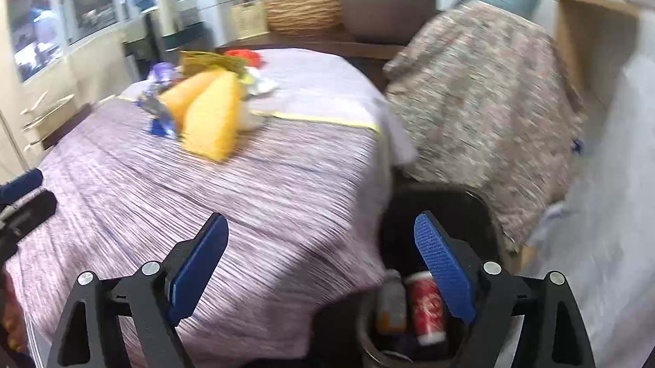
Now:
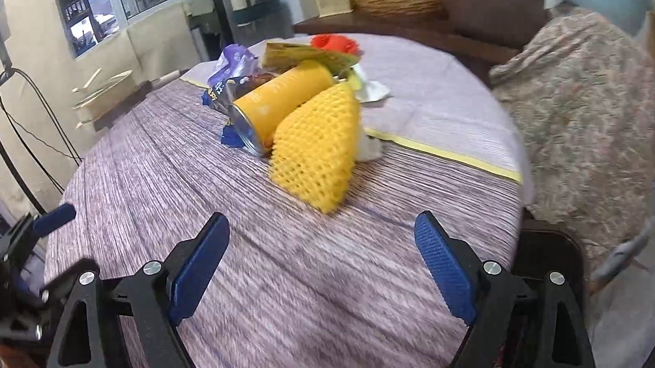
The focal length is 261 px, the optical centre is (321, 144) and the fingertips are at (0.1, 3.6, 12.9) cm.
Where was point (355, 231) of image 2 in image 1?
[239, 170]
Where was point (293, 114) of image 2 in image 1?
[197, 99]
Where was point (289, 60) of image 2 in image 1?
[200, 66]
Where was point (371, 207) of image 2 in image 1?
[251, 155]
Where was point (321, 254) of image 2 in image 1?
[215, 187]
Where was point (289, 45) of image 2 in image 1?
[199, 54]
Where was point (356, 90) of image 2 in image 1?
[249, 84]
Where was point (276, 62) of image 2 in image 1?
[192, 69]
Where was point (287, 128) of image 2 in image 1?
[193, 109]
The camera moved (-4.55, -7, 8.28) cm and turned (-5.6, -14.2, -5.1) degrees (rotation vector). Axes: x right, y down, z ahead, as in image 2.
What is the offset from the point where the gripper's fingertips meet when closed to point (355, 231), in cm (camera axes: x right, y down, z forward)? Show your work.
In image 1: (239, 170)
Lens distortion: small
Corrected for the turn = (239, 170) rotated by (5.6, 14.2, 5.1) degrees = (306, 139)
Shift in y = 139 - 231 = -92 px
Pixels from centre = 139 - 144 = -5 px
Depth = (focal length × move down - pixels from centre × move ahead) / shift = (261 × (-7) - (-5) × 8.28) / (-92) = (-1827 - (-41.4)) / (-92) = -1785.6 / (-92) = 19.4 cm
Right of the camera ≈ 2.7 cm
Down from the camera ≈ 6.8 cm
From the fingertips = (right, down, depth) - fingertips = (2.7, 6.8, 19.4) - (0.1, 3.6, 12.9) = (2.6, 3.2, 6.5) cm
Is that point where the fingertips would close? no
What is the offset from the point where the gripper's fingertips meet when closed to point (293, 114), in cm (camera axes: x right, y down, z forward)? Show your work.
In image 1: (197, 99)
Lens distortion: too large to triangulate
Estimated depth ≈ 24.2 cm
Right of the camera = (x - centre x) × depth / focal length = (293 - 321) × 24.2 / 261 = -2.6 cm
Down from the camera = (y - centre y) × depth / focal length = (114 - 144) × 24.2 / 261 = -2.8 cm
From the fingertips = (right, down, depth) - fingertips = (-2.6, -2.8, 24.2) - (0.1, 3.6, 12.9) = (-2.7, -6.4, 11.3) cm
Is that point where the fingertips would close? no
